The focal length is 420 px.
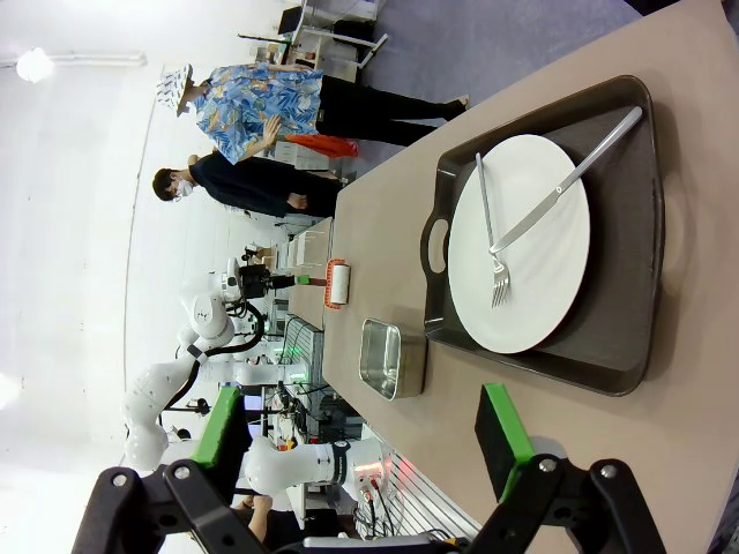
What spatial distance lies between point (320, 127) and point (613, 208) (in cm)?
189.1

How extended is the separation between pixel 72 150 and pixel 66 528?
4639 millimetres

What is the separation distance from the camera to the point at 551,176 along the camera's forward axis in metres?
0.417

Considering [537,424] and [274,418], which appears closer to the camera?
[537,424]

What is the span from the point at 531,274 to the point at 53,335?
5.106 meters

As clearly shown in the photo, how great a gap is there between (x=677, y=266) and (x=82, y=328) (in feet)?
16.758

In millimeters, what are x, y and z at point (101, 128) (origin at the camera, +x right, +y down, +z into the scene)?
(-3157, -1838, 3949)

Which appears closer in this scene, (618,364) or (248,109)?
(618,364)

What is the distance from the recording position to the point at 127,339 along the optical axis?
4173mm

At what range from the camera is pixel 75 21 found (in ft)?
10.403

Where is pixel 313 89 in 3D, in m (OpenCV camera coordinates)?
(-0.282, -0.969, 1.903)

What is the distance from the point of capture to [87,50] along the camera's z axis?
3.579m

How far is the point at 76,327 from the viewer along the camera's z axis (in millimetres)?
3925

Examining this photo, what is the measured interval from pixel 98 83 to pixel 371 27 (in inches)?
130.14

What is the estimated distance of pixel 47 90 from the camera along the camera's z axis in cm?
359.5

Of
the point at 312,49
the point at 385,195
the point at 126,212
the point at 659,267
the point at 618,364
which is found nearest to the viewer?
the point at 659,267

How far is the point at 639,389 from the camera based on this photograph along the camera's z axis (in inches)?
12.29

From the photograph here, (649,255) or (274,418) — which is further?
(274,418)

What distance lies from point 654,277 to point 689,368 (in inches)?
3.25

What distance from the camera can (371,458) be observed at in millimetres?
1134

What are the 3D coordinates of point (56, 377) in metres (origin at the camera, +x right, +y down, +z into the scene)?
(-3.646, 1.071, 3.800)

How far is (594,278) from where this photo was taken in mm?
371

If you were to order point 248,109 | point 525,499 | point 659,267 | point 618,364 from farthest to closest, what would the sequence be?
point 248,109, point 618,364, point 659,267, point 525,499
